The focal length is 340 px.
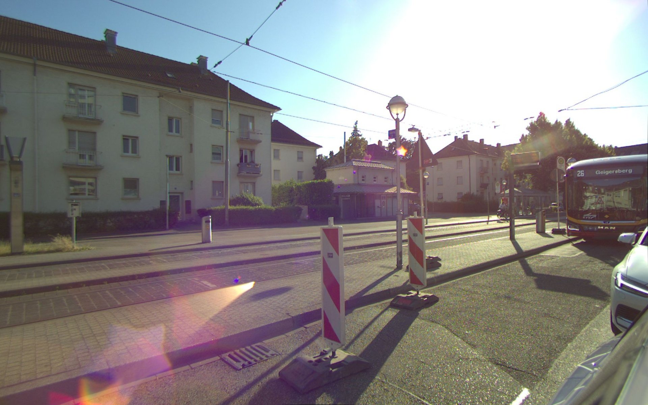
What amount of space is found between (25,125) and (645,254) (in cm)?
2712

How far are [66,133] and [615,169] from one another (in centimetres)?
2843

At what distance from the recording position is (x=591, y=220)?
488 inches

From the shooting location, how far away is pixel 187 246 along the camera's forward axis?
12.0 meters

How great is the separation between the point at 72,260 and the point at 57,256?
67 centimetres

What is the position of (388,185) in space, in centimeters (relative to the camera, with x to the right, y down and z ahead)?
(793, -148, 3842)

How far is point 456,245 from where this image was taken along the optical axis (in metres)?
10.9

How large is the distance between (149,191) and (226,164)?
6.15 meters

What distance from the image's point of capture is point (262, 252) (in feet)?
33.2

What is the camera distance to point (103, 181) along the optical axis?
22.5 metres

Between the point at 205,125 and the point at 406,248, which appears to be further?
the point at 205,125

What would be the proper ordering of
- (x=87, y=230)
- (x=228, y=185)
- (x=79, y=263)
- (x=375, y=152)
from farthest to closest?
(x=375, y=152), (x=228, y=185), (x=87, y=230), (x=79, y=263)

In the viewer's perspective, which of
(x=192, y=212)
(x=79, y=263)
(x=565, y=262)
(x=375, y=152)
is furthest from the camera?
(x=375, y=152)

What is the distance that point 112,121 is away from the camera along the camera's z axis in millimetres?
22931

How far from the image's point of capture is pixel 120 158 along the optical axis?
2321cm

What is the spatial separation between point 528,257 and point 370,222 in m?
16.6

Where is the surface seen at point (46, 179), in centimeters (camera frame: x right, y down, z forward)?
(-1678, -115, 2055)

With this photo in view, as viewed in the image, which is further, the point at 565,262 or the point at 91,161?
the point at 91,161

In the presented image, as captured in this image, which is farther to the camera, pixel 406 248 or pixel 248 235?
pixel 248 235

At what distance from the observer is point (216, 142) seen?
91.3ft

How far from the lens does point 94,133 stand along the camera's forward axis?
22373 millimetres

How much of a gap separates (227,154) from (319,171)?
2169 cm

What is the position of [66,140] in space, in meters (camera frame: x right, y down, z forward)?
(-16.06, -3.52, 21.26)
